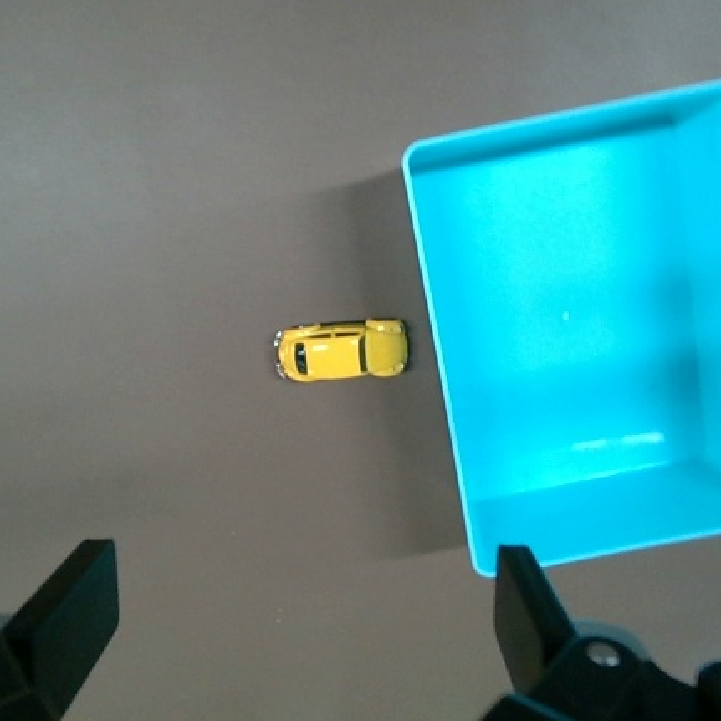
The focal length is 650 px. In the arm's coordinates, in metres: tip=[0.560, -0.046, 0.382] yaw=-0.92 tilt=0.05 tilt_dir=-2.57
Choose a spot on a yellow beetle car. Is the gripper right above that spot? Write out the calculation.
Yellow beetle car: at (342, 350)
Going straight down, the gripper lands at: (339, 317)
Offset right in the picture ≈ 0.002 m
Offset up in the picture ≈ -0.022 m
Picture right, in the arm's axes = (cos(yaw), sin(yaw)) = (cos(-0.92), sin(-0.92)) = (0.606, -0.796)
Picture up, in the arm's axes = (-sin(yaw), cos(yaw)) = (0.796, 0.606)
Move = offset right × picture right + offset up × picture up = 0.002 × (0.606, -0.796) + (-0.022) × (0.796, 0.606) = (-0.016, -0.015) m
New position = tip + move = (0.560, -0.046) + (-0.016, -0.015) = (0.544, -0.061) m
Distance to move = √((-0.016)² + (-0.015)²) = 0.022 m
Lined up (within 0.02 m)? 0.022 ≥ 0.02, so no
